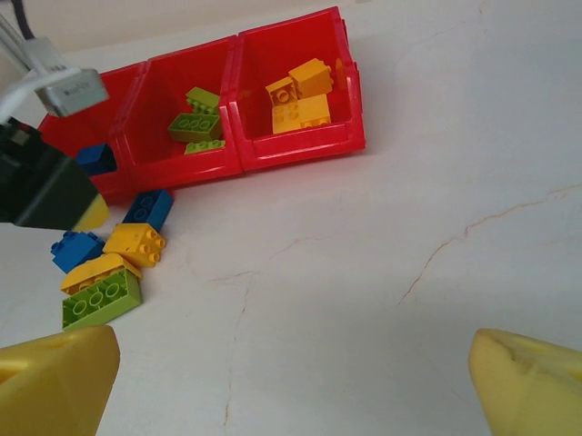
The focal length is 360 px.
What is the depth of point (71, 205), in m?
0.270
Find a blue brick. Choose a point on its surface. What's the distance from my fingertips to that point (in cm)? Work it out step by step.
Where the fingertips would meet: pixel (294, 345), depth ~ 9.4 cm
Blue brick: pixel (150, 208), depth ~ 36.8 cm
Ahead = object depth - fingertip depth = 36.8 - 9.4 = 27.4 cm
Right of the fingertips ~ -14.5 cm
Down from the fingertips ~ -4.4 cm
Total distance = sqrt(ahead**2 + right**2 + down**2) = sqrt(27.4**2 + (-14.5)**2 + (-4.4)**2) = 31.3 cm
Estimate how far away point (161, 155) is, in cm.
41.5
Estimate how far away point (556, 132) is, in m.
0.320
